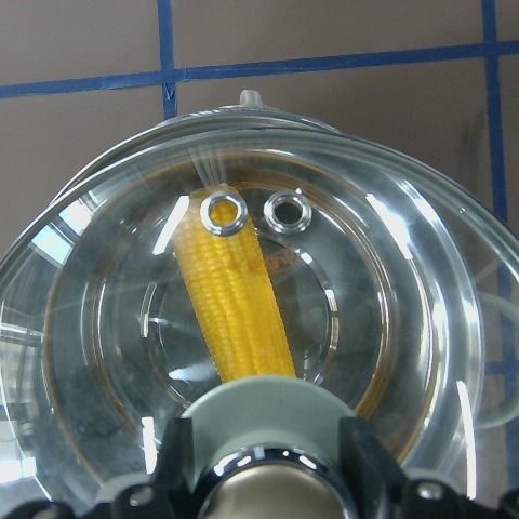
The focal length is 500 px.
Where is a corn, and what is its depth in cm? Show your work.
Location: (222, 267)
Edges: (192, 300), (268, 276)
Apparent size = sqrt((268 - 192)^2 + (300 - 276)^2) = 80 px
Actual size ≈ 4.0 cm
Depth = focal length * actual size / apparent size = 500 * 4.0 / 80 = 25.0 cm
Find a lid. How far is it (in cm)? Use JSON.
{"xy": [407, 305], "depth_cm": 25.5}
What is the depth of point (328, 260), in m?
0.25
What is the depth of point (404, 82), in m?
0.37
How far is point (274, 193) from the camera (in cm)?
23.6
